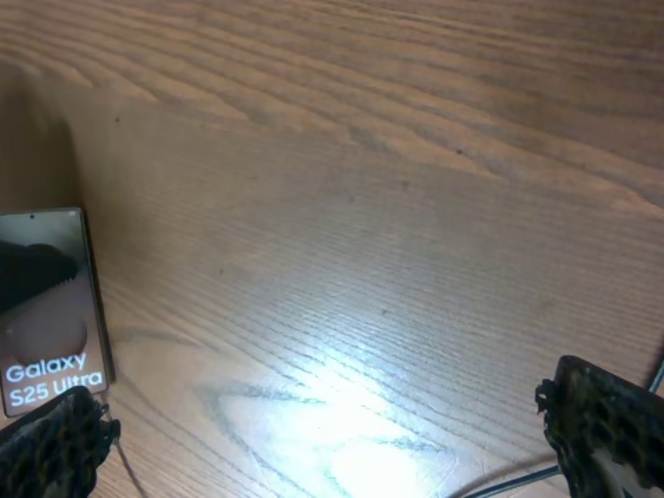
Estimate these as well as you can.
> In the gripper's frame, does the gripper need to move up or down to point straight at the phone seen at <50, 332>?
down
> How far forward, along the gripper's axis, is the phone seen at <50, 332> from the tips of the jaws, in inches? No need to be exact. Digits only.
9
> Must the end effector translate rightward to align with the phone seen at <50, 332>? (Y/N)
N
